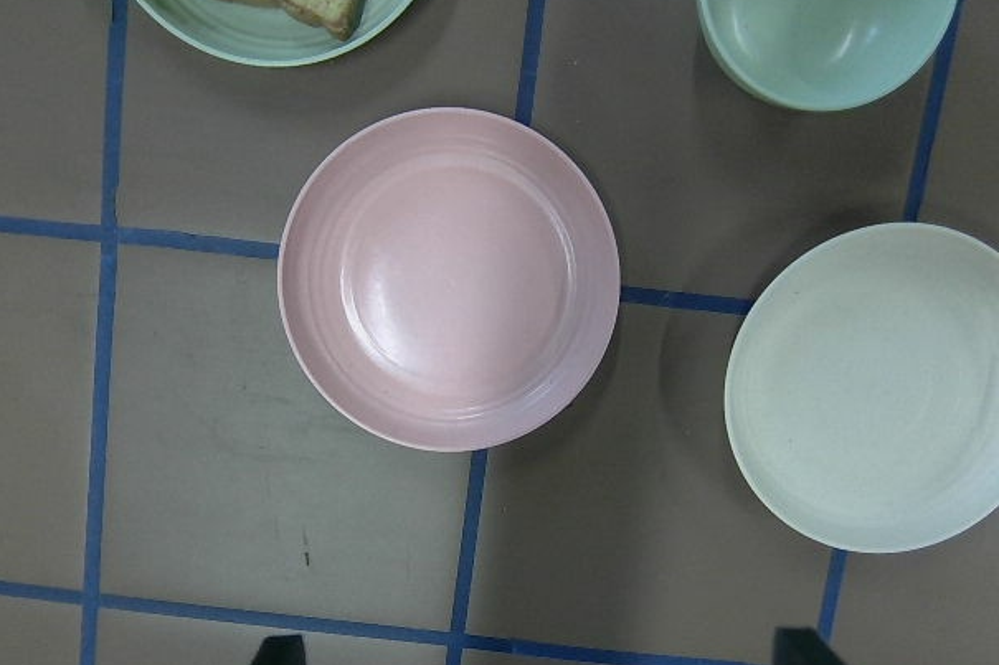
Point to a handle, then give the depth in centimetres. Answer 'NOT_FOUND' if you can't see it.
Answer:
NOT_FOUND
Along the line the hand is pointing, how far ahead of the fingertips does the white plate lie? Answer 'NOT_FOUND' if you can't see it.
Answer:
~31.9cm
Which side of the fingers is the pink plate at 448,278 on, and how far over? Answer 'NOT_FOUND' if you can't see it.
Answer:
Left 2.9cm
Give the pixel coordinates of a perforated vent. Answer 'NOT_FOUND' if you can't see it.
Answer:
NOT_FOUND
